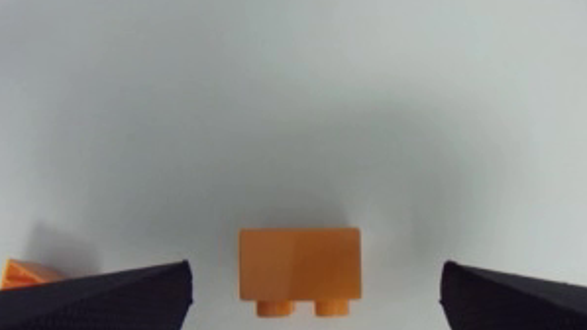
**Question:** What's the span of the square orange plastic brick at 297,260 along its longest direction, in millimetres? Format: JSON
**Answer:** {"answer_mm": 31}

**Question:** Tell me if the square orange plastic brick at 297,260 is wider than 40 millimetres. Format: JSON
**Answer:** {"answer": false}

